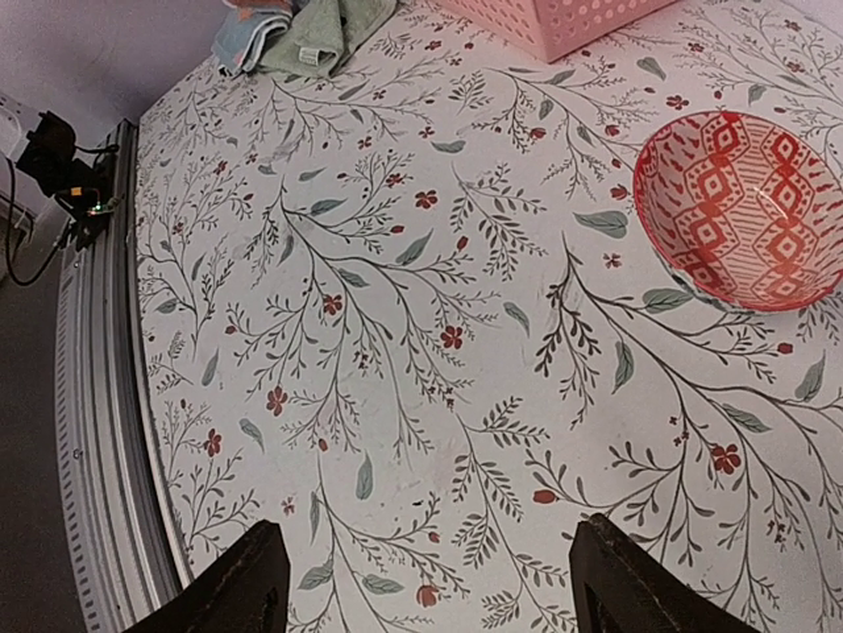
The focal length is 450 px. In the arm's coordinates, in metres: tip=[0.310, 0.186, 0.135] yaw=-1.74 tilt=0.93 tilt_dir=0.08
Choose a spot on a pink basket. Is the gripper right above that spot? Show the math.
Pink basket: pixel (548, 27)
Spot straight below the gripper: (511, 524)
Error right in the picture ≈ 0.076 m
Error up in the picture ≈ 0.323 m
Picture right, in the arm's axes = (cos(yaw), sin(yaw)) = (cos(-1.74), sin(-1.74)) = (-0.168, -0.986)
Picture up, in the arm's axes = (-sin(yaw), cos(yaw)) = (0.986, -0.168)
Move = error right × picture right + error up × picture up = 0.076 × (-0.168, -0.986) + 0.323 × (0.986, -0.168) = (0.306, -0.129) m
New position = tip + move = (0.310, 0.186) + (0.306, -0.129) = (0.616, 0.057) m
Distance to move = √(0.306² + (-0.129)²) = 0.332 m
Lined up (within 0.02 m)? 0.332 ≥ 0.02, so no
